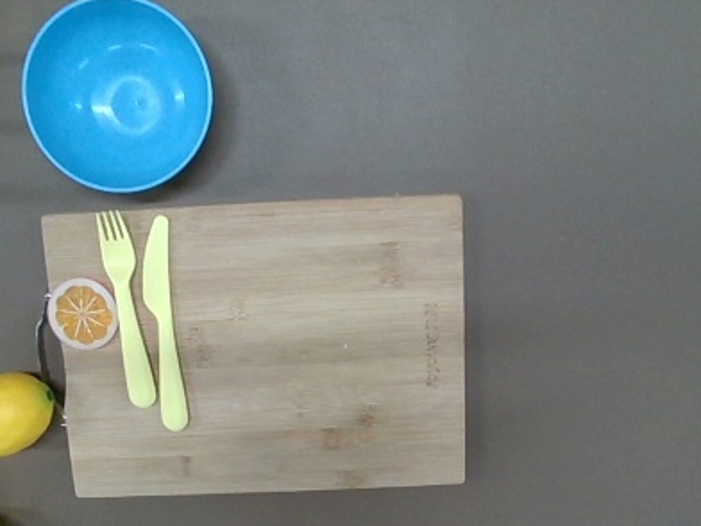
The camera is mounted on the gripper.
Is it false that the yellow plastic fork at pixel (x=127, y=310) sits right of the photo's centre?
Answer:
yes
To push the blue bowl at pixel (x=115, y=92) off the farther of the photo's left and right edges, which side of it do I poke, left or right?
Answer:
left
